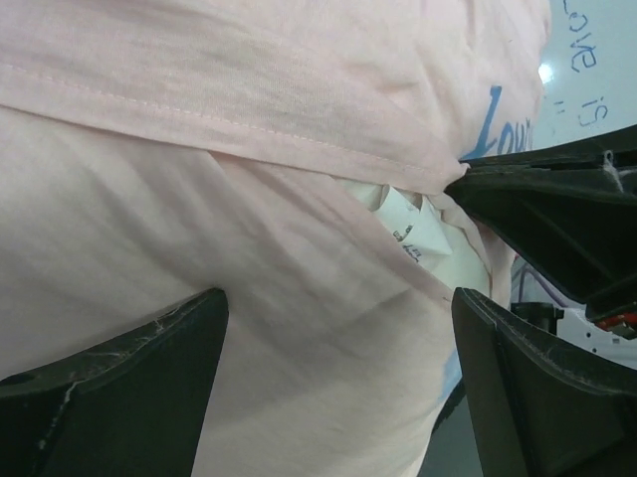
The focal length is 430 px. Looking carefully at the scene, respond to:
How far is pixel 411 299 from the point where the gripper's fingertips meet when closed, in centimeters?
3.5

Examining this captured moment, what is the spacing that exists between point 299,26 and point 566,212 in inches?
4.65

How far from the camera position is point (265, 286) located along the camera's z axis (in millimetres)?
143

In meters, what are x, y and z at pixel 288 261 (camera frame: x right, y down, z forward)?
(-0.009, 0.007, 0.139)

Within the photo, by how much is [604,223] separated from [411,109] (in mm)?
84

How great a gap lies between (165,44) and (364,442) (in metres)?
0.172

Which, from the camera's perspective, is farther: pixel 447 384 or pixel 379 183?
pixel 447 384

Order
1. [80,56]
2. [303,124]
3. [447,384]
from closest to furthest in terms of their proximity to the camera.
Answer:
[80,56], [303,124], [447,384]

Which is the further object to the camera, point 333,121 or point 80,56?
point 333,121

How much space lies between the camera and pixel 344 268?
149 millimetres

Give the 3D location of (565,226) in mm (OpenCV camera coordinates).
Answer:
(98, -5, 161)

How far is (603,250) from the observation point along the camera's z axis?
0.518 feet

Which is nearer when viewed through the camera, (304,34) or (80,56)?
(80,56)

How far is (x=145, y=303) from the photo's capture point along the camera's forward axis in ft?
0.422

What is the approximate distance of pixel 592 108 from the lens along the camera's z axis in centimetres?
62.1

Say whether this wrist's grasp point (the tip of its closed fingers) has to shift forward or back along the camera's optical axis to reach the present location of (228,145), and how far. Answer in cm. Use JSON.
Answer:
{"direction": "back", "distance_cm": 2.8}

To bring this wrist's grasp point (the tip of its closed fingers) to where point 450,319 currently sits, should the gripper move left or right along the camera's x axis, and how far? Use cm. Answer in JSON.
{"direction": "right", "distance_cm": 5.0}

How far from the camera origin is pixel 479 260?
0.194 meters

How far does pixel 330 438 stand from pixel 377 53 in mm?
153

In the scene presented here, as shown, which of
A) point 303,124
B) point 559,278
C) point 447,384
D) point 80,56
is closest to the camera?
point 80,56

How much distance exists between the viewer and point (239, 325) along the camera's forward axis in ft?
0.487

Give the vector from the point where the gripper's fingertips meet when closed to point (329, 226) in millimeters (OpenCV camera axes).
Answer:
(-4, -25, -8)

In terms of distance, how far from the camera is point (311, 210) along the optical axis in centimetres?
13.7

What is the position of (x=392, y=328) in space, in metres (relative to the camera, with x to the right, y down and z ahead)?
(0.030, 0.036, 0.170)

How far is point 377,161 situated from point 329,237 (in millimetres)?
29

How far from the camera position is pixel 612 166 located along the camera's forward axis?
14.2 cm

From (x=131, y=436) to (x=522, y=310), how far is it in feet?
1.793
